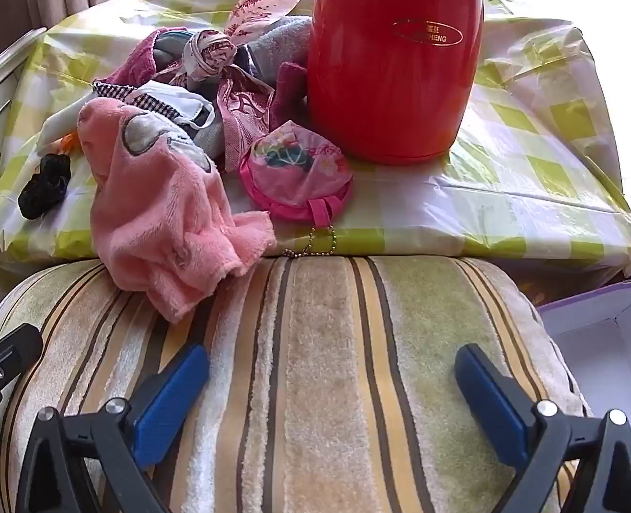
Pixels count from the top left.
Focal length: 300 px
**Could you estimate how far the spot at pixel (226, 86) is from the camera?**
0.208 m

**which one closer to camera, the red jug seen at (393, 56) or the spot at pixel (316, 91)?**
the red jug seen at (393, 56)

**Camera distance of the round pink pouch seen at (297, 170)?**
0.179 m

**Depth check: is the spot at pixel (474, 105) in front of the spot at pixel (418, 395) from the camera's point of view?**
no

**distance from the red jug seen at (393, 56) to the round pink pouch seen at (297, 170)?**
0.094 m

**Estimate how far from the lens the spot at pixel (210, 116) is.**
0.187 m

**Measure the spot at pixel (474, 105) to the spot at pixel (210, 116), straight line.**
0.296 m

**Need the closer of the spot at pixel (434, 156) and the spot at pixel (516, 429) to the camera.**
the spot at pixel (516, 429)

